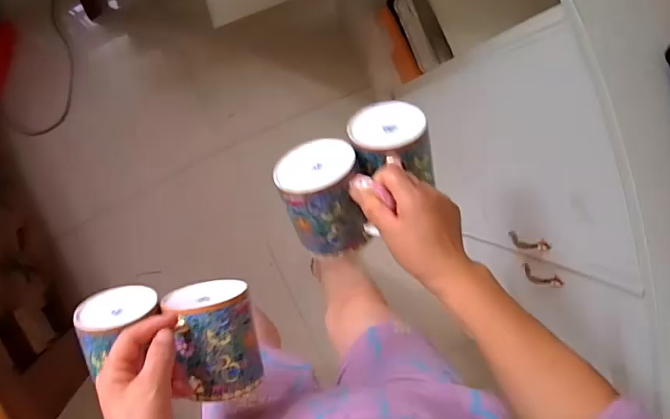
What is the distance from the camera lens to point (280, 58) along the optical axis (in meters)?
1.21

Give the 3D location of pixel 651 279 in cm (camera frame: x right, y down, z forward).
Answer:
(38.1, 7.1, 48.3)

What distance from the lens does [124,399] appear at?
12.48 inches

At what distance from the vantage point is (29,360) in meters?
0.71

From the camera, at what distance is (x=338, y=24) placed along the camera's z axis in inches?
48.34

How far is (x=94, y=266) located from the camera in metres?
1.13

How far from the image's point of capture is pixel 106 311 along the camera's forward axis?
423 millimetres

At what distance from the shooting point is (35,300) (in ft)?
2.77

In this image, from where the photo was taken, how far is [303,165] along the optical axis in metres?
0.51

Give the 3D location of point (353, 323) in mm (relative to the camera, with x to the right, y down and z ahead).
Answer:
(30, 181, 753)

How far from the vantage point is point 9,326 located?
0.70 meters
